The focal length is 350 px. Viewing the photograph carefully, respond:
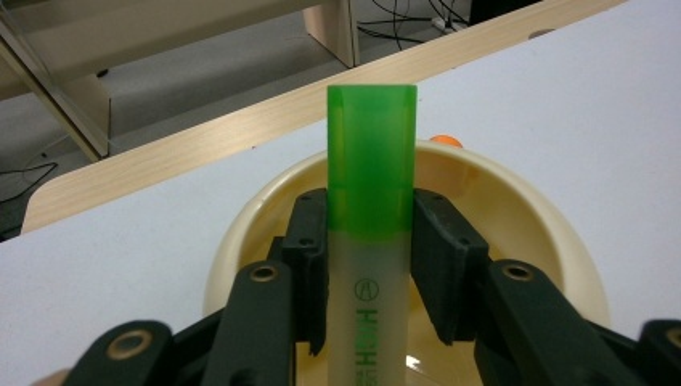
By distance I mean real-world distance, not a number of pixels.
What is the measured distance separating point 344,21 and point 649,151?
1.578 metres

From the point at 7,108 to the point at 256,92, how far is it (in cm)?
141.1

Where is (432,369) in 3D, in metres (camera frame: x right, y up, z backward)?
(0.041, -0.079, -0.156)

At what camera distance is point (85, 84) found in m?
1.556

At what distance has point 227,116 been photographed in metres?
0.365

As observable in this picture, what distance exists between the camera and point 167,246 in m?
0.226

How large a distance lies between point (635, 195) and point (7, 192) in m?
1.943

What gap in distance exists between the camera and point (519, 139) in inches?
10.27

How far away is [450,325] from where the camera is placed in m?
0.075

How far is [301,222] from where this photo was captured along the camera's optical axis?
8.3cm

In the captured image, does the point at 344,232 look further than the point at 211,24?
No

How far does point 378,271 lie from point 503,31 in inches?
17.24

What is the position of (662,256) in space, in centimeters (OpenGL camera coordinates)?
(17.5, -3.4, -18.8)

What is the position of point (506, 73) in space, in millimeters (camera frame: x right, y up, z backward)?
(153, 111, -320)

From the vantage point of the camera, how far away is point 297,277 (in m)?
0.072

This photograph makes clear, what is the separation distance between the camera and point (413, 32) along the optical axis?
1.863 meters

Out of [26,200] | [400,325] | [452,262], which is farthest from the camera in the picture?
[26,200]

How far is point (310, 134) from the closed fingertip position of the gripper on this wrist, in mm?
191

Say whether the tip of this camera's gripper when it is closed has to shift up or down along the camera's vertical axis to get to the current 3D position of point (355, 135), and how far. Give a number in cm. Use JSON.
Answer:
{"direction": "up", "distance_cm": 2.2}

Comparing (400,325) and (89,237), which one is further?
(89,237)

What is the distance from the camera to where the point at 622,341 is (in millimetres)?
61

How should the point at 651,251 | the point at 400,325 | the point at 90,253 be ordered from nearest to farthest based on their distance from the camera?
the point at 400,325 → the point at 651,251 → the point at 90,253

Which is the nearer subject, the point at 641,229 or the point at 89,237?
the point at 641,229

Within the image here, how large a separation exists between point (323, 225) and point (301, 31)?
2.335 meters

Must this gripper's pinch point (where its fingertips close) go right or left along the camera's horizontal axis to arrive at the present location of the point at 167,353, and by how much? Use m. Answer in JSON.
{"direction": "left", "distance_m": 0.038}

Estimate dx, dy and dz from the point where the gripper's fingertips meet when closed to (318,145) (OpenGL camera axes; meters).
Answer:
(-0.027, 0.046, -0.167)
